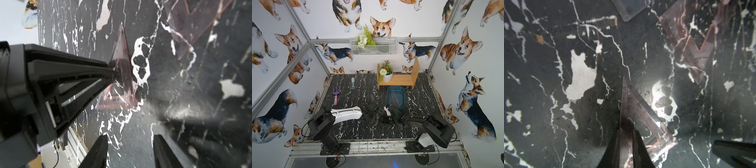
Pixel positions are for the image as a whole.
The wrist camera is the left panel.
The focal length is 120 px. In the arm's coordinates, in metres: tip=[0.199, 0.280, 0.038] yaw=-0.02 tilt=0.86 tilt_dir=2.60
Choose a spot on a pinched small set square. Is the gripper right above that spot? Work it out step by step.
Pinched small set square: pixel (124, 77)
Where the gripper would land: (152, 128)
Gap right in the image ≈ -0.039 m
Gap up in the image ≈ 0.040 m
Image right, in the arm's axes = (cos(yaw), sin(yaw)) = (cos(-0.02), sin(-0.02)) = (1.000, -0.020)
Image up, in the arm's axes = (-sin(yaw), cos(yaw)) = (0.020, 1.000)
Move = gap right × image right + gap up × image up = -0.039 × (1.000, -0.020) + 0.040 × (0.020, 1.000) = (-0.038, 0.041) m
New position = tip + move = (0.199, 0.280) + (-0.038, 0.041) = (0.161, 0.321) m
Distance to move = √((-0.038)² + 0.041²) = 0.056 m
Lined up (within 0.02 m)? 0.056 ≥ 0.02, so no
